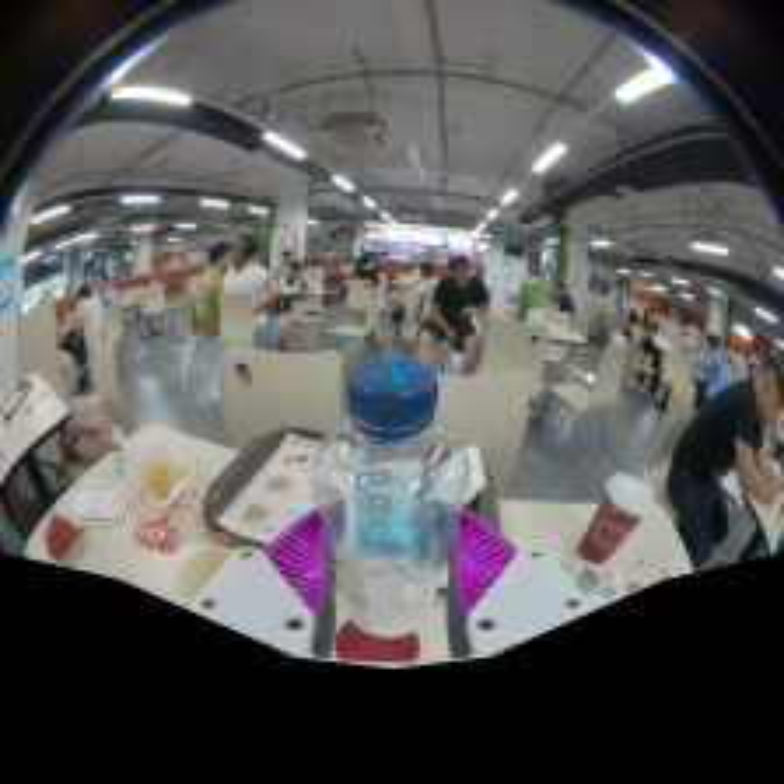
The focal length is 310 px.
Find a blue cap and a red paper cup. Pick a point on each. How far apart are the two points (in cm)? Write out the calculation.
Blue cap: at (386, 397), depth: about 7.9 cm
Red paper cup: at (628, 502), depth: about 28.8 cm
Offset across the image: about 34.1 cm
Depth offset = 28.8 - 7.9 = 20.9 cm
Straight-line distance = sqrt(offset across the image^2 + depth offset^2) = sqrt(34.1^2 + 20.9^2) = 40.0 cm
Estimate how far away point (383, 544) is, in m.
0.086
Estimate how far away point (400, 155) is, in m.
4.640
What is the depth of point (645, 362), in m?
3.250
